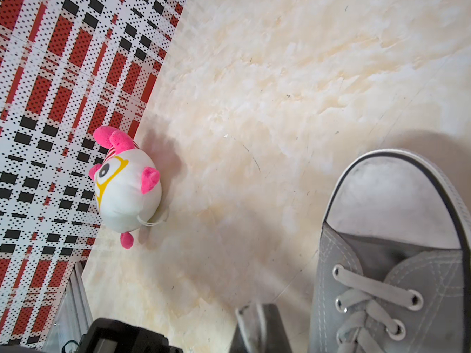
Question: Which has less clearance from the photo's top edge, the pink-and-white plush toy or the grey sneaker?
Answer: The pink-and-white plush toy.

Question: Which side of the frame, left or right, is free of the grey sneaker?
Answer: Left.

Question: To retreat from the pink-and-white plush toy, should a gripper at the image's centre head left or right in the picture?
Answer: Right.

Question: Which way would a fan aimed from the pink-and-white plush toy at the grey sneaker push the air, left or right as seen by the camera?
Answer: Right.

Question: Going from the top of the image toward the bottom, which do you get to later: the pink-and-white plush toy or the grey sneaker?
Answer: The grey sneaker.

